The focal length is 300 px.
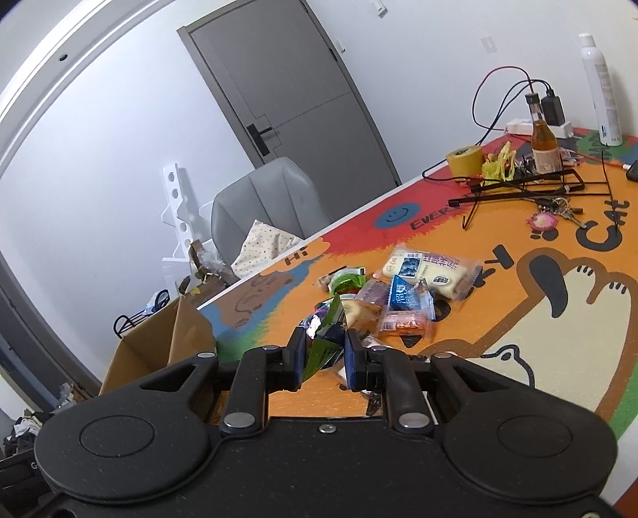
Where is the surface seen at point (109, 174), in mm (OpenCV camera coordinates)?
(-1600, -648, 1687)

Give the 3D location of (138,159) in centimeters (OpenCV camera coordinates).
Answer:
(-133.5, -73.5, 171.2)

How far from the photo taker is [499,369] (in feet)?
0.701

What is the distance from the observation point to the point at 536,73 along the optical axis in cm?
53.8

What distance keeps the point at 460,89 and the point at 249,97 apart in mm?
1391

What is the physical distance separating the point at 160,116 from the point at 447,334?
2154mm

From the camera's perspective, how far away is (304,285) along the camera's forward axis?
1.664 ft

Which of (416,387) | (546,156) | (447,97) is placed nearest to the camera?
(416,387)

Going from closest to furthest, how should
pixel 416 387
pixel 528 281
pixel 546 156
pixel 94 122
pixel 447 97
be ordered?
pixel 416 387, pixel 528 281, pixel 546 156, pixel 447 97, pixel 94 122

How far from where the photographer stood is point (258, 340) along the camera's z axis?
43.2cm

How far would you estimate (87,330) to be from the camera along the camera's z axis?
81.72 inches

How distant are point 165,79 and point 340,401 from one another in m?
2.204

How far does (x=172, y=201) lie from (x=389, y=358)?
6.822 ft

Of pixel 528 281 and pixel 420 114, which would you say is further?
pixel 420 114

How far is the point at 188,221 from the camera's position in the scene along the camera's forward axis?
73.21 inches

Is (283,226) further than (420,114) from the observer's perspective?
No

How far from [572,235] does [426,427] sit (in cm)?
36.7

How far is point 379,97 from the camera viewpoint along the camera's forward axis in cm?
161.4

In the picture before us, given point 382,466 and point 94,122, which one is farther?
point 94,122

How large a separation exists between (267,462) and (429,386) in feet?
0.199

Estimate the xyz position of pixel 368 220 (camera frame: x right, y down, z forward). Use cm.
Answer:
(8.4, -8.7, 60.1)

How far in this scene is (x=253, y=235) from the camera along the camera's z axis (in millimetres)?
1168

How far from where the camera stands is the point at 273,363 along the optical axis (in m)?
0.098
